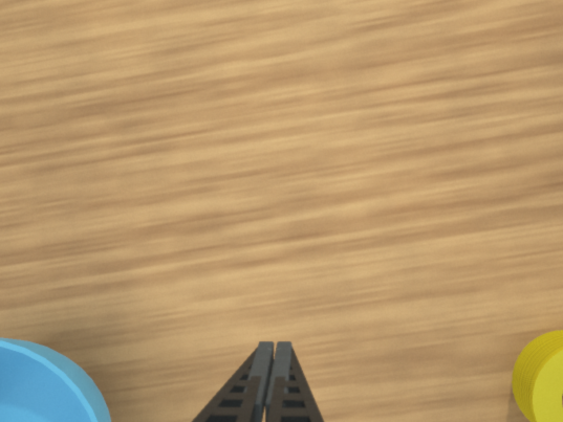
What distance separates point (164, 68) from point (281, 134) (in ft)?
0.28

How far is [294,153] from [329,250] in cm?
6.4

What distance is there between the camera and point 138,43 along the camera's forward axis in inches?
8.40

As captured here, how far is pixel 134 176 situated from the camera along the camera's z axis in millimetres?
215

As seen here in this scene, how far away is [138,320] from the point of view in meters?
0.22

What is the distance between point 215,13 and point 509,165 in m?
0.20

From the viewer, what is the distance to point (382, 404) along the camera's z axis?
20.2cm

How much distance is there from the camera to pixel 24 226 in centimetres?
22.3

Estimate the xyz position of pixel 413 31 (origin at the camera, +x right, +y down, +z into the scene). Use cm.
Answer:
(8.1, -11.0, 19.6)

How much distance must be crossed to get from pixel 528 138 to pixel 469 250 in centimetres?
7.7

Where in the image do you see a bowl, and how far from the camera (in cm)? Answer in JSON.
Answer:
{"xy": [33, 402], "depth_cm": 22.0}

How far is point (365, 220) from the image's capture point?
0.658 ft

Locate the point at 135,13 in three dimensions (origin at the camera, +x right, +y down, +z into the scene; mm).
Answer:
(-92, -126, 213)

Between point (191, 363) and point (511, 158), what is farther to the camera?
point (191, 363)

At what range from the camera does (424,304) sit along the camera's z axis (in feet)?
0.65

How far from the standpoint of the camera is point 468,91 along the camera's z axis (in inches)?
7.59
